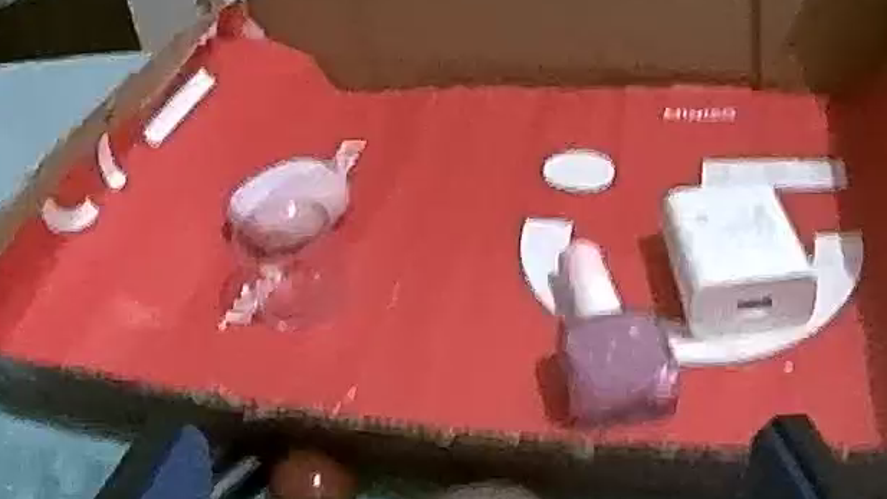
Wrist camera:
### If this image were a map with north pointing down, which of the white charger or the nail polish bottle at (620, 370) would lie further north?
The nail polish bottle.

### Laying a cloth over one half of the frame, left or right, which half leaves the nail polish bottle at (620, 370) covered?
Right.

